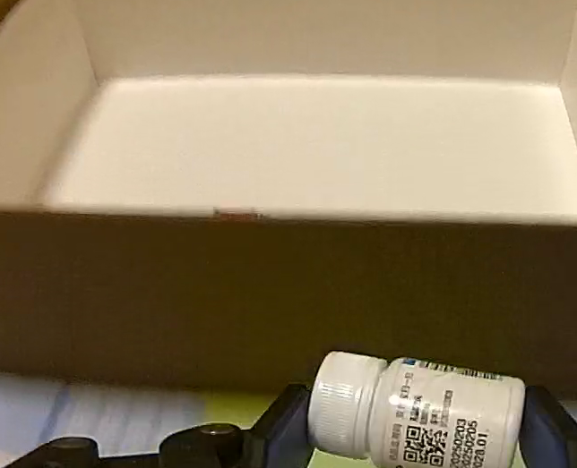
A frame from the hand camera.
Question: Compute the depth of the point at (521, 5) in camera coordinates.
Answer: Around 39.4 centimetres.

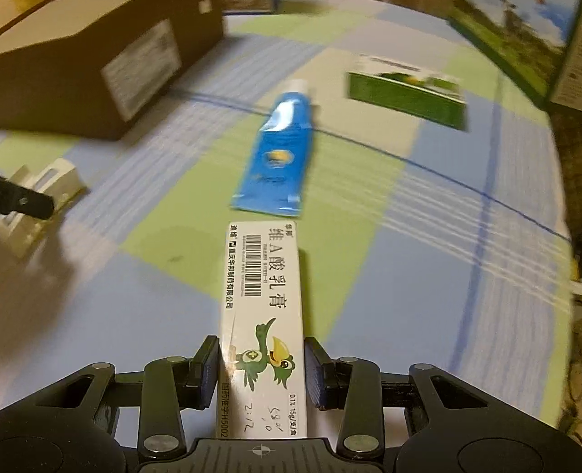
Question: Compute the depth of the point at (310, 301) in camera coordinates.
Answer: Around 19.4 centimetres.

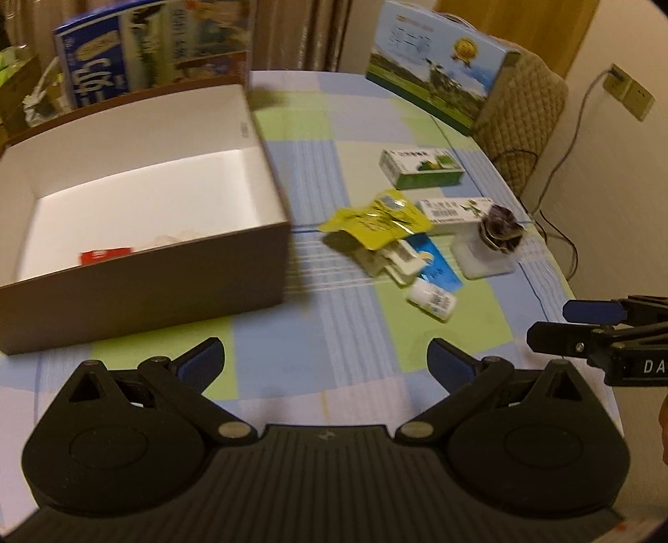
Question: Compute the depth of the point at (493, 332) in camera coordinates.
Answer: Around 30.9 centimetres.

